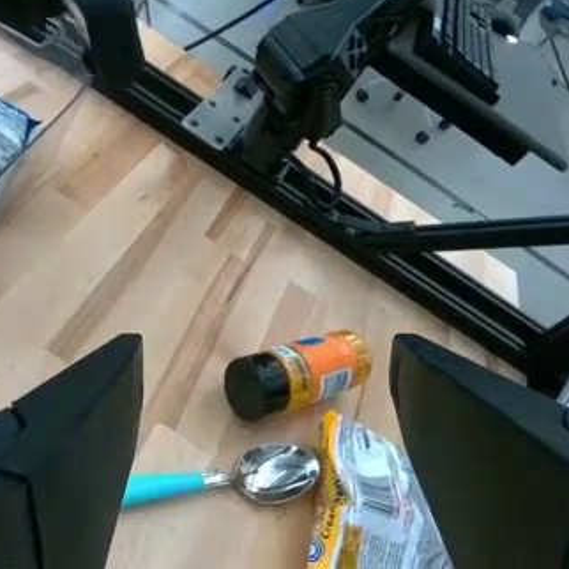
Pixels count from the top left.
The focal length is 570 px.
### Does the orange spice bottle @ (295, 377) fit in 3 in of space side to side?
yes

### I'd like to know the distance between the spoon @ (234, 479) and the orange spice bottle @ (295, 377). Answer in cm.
7.8 cm

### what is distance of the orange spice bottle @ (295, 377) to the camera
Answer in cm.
39.1 cm

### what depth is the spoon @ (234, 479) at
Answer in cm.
36.7 cm

